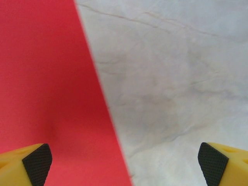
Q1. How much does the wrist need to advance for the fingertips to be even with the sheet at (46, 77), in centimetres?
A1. About 2.6 cm, forward only.

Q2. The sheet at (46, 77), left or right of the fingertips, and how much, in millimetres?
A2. 51 mm left, roughly.

